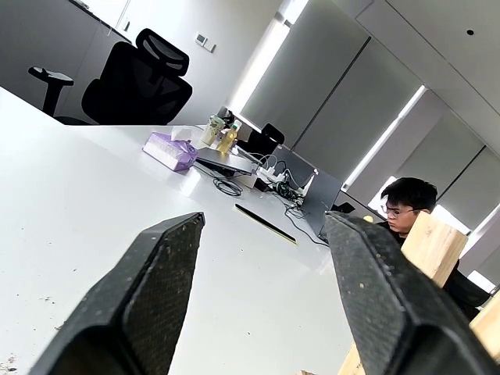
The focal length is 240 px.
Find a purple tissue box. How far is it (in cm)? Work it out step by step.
Position in the image: (177, 155)
Edge pixels: (163, 163), (177, 140)
Apparent size = sqrt((177 - 163)**2 + (163 - 140)**2) = 27 px
Physical size ~ 6.7 cm
Distance = focal length * physical size / apparent size = 240 * 6.7 / 27 = 59.6 cm
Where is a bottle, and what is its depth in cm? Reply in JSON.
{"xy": [226, 144], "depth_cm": 117.7}
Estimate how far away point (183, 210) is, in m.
0.454
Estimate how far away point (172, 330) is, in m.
0.072
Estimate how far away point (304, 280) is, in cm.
51.4
